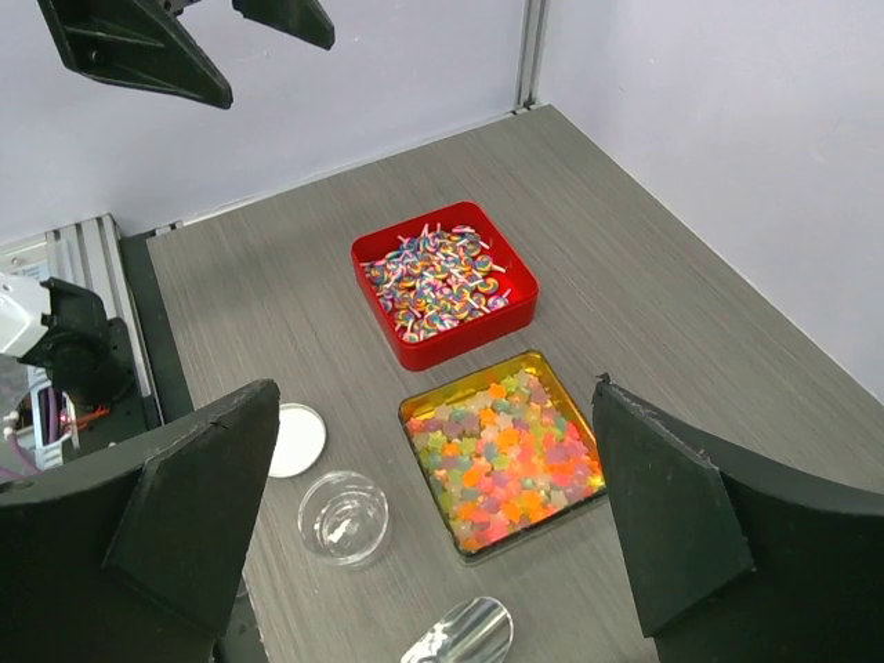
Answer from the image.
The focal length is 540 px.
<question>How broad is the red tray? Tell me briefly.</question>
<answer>Just about 199 mm.</answer>
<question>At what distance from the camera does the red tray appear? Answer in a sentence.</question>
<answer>It's about 638 mm away.</answer>
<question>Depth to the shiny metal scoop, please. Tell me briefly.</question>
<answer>Somewhere near 441 mm.</answer>
